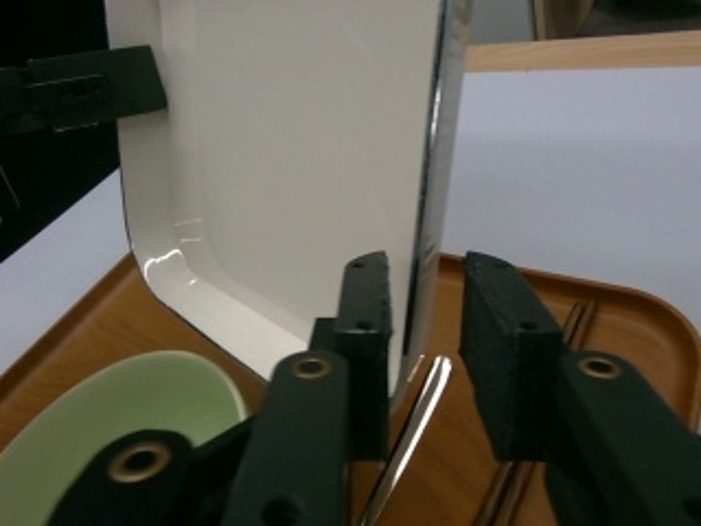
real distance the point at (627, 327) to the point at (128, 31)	9 in
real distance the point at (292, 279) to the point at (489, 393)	4 in
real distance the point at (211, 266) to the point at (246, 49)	4 in
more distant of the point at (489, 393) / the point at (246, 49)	The point at (246, 49)
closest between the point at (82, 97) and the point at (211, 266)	The point at (82, 97)
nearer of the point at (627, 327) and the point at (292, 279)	The point at (292, 279)
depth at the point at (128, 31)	7 in
